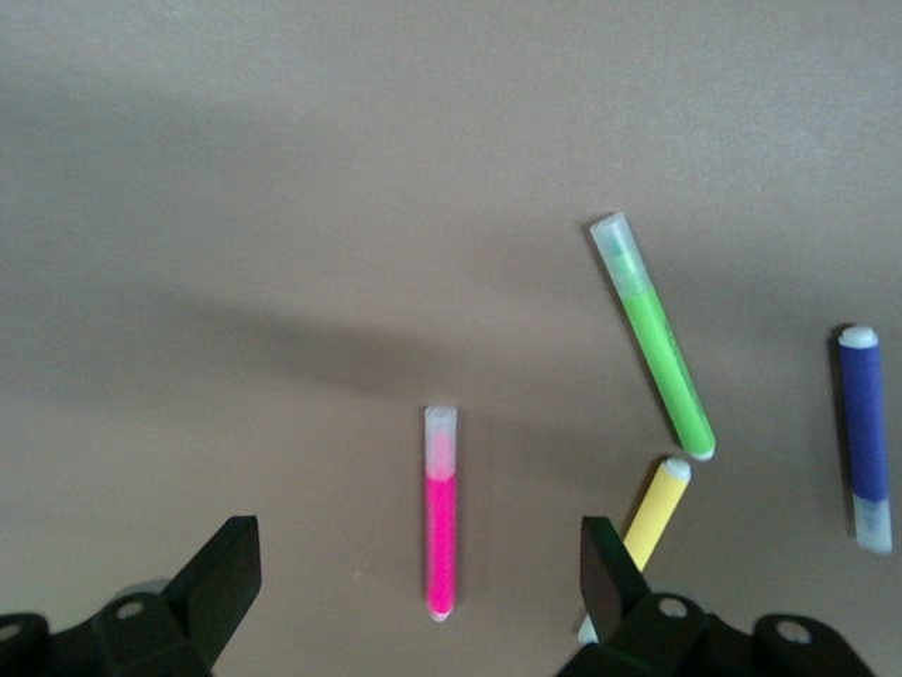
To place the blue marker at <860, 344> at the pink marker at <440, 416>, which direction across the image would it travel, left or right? left
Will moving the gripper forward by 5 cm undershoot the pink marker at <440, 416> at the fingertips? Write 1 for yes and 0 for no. 1
